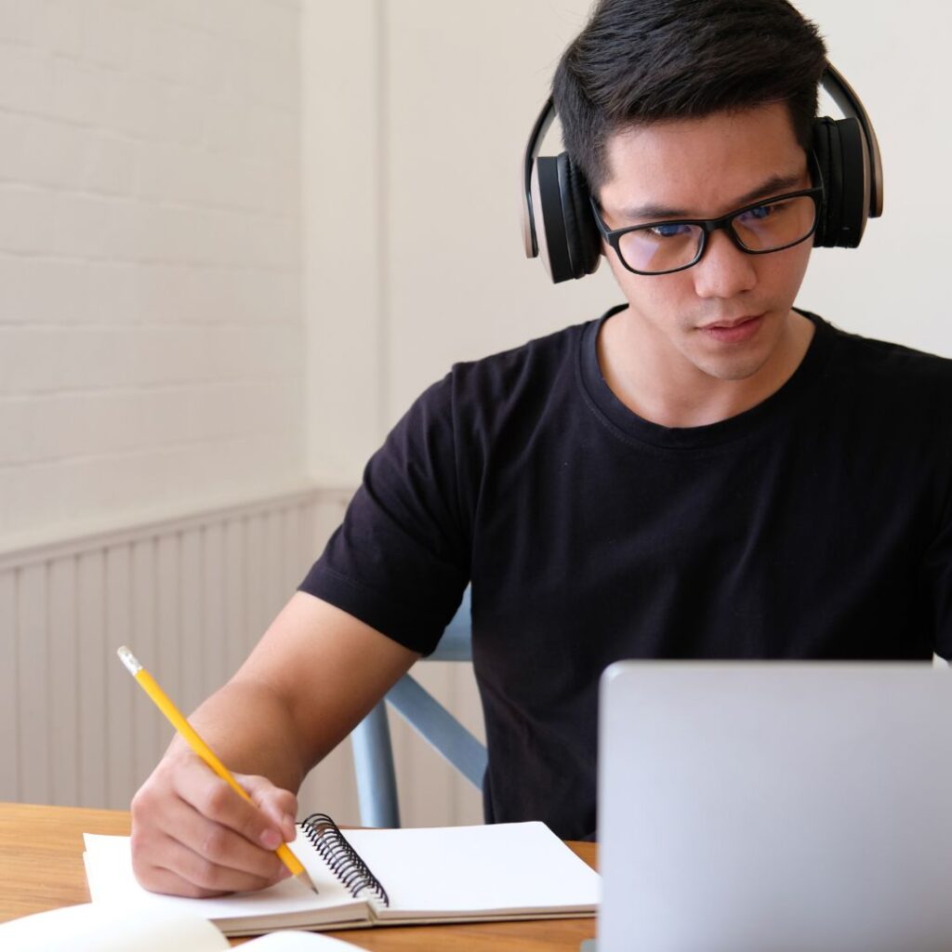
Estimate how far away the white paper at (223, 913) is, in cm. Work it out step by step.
Edges: (89, 899), (367, 904)
Real size ≈ 19.5 cm
Size in the image = √((367 - 89)² + (904 - 899)²) = 278 px
Focal length ≈ 1320 px
Depth = focal length · real size / size in the image = 1320 · 19.5 / 278 = 92.6 cm
